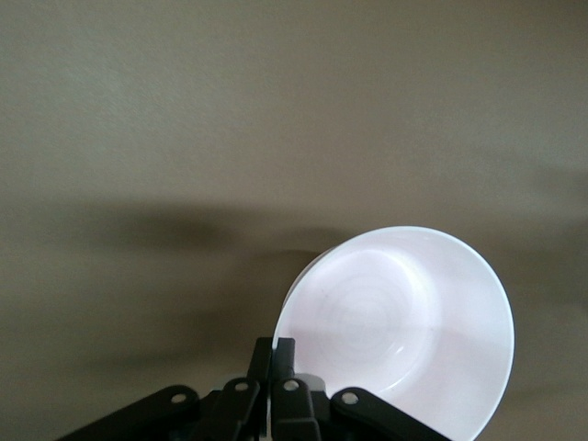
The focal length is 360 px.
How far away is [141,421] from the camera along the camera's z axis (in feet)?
0.32

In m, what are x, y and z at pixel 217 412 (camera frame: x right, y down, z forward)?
(-0.023, 0.053, 0.101)

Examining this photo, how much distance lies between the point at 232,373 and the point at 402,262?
156 mm

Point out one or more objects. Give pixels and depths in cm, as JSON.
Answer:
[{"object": "pink bowl", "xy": [404, 322], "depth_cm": 20.5}]

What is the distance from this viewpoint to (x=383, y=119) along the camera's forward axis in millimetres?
269

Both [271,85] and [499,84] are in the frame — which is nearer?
[271,85]

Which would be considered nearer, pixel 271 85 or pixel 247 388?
pixel 247 388

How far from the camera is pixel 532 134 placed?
0.32 meters

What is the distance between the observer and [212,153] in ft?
0.78

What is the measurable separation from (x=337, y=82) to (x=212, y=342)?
20.8cm

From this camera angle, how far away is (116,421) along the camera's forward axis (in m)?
0.10

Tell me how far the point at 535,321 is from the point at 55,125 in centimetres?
44.0

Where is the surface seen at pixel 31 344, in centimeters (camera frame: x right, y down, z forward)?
(-16.7, 7.6, 22.2)

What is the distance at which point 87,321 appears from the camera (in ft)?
0.76

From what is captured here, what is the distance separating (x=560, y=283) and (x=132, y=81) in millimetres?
424

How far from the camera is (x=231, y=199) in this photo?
9.66 inches

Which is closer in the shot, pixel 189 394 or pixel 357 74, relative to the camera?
pixel 189 394

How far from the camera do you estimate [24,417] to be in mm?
228
